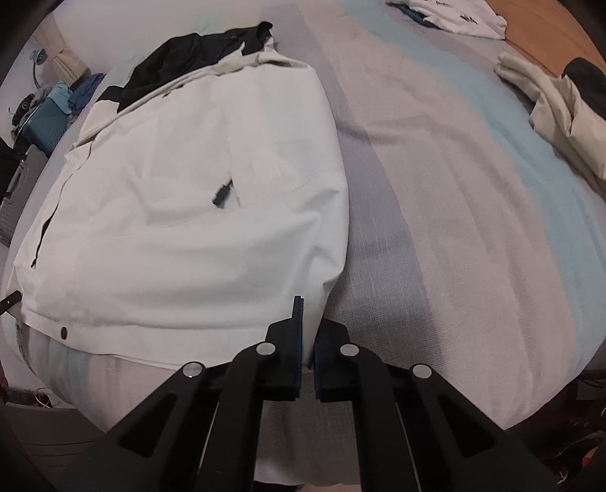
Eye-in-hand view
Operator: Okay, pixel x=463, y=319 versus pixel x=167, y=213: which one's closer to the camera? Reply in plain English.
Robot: Comparing how far pixel x=463, y=319 and pixel x=167, y=213 are from the camera, the nearer is pixel x=463, y=319.
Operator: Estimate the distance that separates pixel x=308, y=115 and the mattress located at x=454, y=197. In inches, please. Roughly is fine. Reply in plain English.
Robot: Pixel x=308, y=115 and the mattress located at x=454, y=197 sit about 5 inches from each other.
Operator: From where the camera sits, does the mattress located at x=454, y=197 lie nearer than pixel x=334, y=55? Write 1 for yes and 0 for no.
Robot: 1
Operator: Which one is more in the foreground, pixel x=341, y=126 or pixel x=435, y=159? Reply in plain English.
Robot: Of the two, pixel x=341, y=126 and pixel x=435, y=159, the one nearest the camera is pixel x=435, y=159.
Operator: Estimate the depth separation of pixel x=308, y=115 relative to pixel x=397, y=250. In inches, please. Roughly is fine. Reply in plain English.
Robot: From the camera, pixel x=308, y=115 is more distant than pixel x=397, y=250 by 2 inches.
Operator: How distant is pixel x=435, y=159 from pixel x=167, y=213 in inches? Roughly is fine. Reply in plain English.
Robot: Going straight from pixel x=167, y=213 to pixel x=435, y=159 covers 8 inches.
